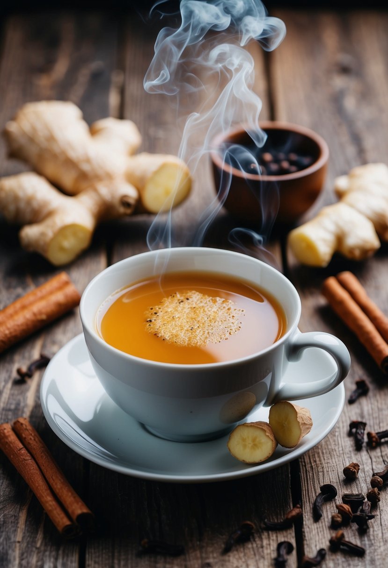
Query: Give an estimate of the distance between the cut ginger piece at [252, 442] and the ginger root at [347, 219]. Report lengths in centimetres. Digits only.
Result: 23.8
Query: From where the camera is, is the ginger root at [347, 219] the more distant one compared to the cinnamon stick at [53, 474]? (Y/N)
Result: Y
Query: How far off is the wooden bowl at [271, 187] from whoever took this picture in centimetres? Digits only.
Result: 62.5
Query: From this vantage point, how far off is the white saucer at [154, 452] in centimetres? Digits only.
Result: 44.7
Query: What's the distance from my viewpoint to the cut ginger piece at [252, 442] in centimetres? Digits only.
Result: 43.6
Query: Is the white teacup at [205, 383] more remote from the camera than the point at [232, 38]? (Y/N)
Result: N
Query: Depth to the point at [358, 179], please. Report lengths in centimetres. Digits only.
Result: 66.3
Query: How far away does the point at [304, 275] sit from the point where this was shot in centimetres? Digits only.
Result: 62.5
